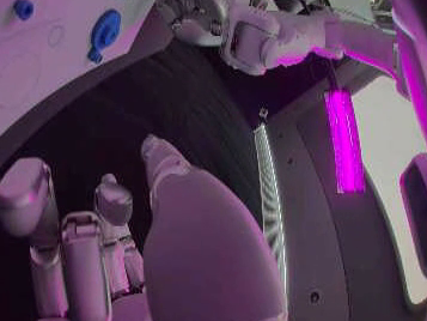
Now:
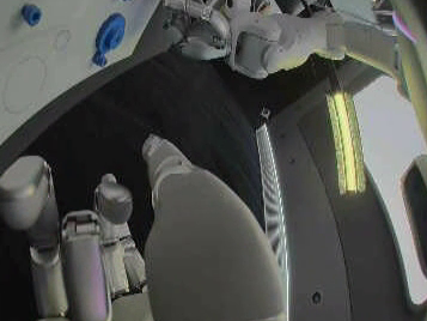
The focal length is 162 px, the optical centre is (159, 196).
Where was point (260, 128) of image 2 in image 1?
[257, 128]
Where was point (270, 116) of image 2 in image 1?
[268, 116]
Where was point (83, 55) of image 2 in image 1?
[77, 51]
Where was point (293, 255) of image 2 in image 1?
[291, 254]
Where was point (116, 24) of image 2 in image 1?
[111, 20]
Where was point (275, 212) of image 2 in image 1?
[272, 209]
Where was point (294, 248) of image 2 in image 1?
[292, 247]
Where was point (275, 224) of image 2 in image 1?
[272, 221]
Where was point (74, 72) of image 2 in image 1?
[69, 69]
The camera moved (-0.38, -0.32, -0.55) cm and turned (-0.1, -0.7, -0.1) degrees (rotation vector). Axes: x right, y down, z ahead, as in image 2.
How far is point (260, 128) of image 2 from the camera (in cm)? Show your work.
In image 1: (257, 128)
Lens distortion: too large to triangulate
Depth by eye ≈ 258.0 cm
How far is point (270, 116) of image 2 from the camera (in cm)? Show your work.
In image 1: (268, 116)
Lens distortion: too large to triangulate
Depth by eye ≈ 241.8 cm
